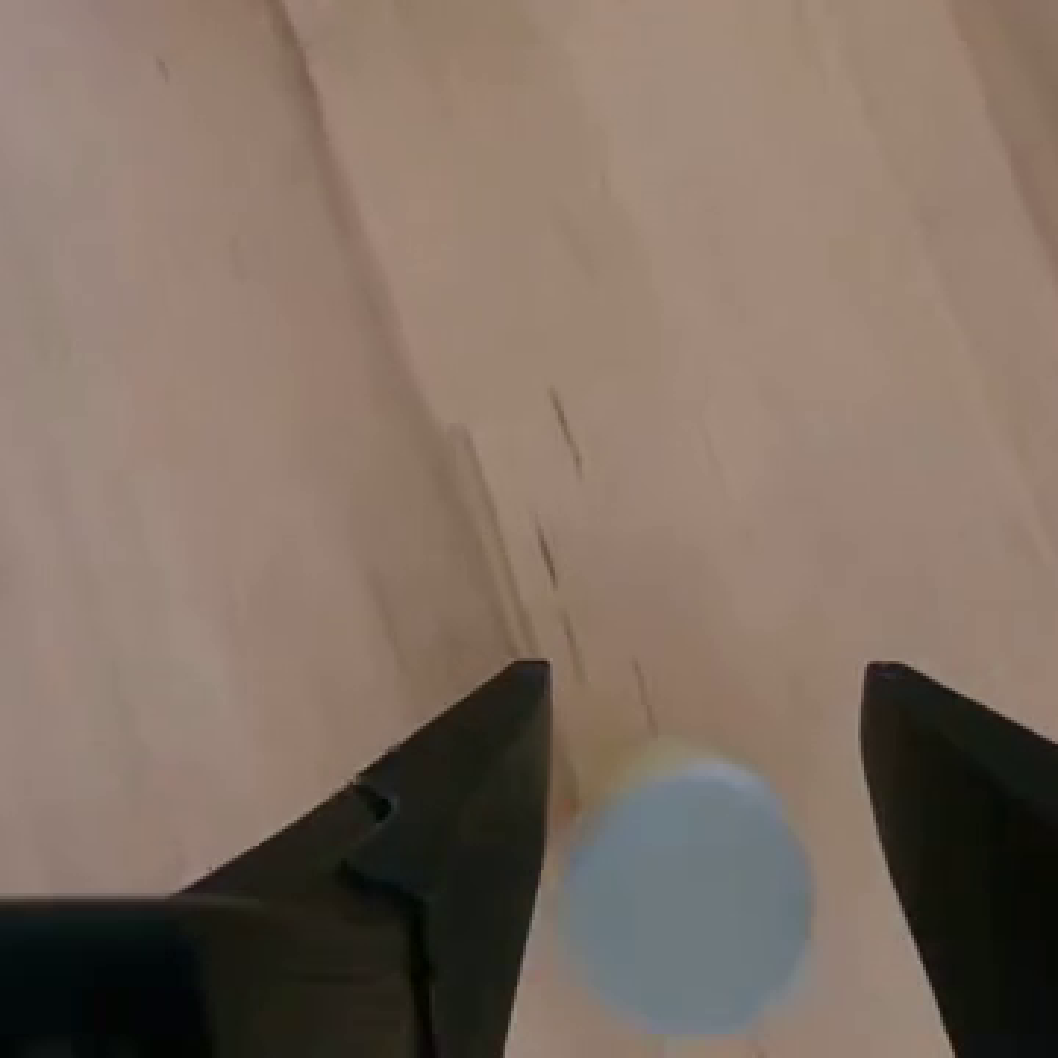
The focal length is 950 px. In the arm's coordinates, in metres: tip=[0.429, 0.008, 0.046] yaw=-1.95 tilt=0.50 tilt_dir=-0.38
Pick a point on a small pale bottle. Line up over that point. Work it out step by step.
Small pale bottle: pixel (689, 889)
Going straight down, the gripper lands at: (688, 685)
Gap right in the picture ≈ -0.004 m
Gap up in the picture ≈ -0.020 m
Picture right, in the arm's axes = (cos(yaw), sin(yaw)) = (cos(-1.95), sin(-1.95)) = (-0.370, -0.929)
Picture up, in the arm's axes = (-sin(yaw), cos(yaw)) = (0.929, -0.370)
Move = gap right × picture right + gap up × picture up = -0.004 × (-0.370, -0.929) + (-0.020) × (0.929, -0.370) = (-0.017, 0.011) m
New position = tip + move = (0.429, 0.008) + (-0.017, 0.011) = (0.412, 0.019) m
Length of the move = √((-0.017)² + 0.011²) = 0.02025 m
Lined up before the move (within 0.02 m)? 0.02025 ≥ 0.02, so no
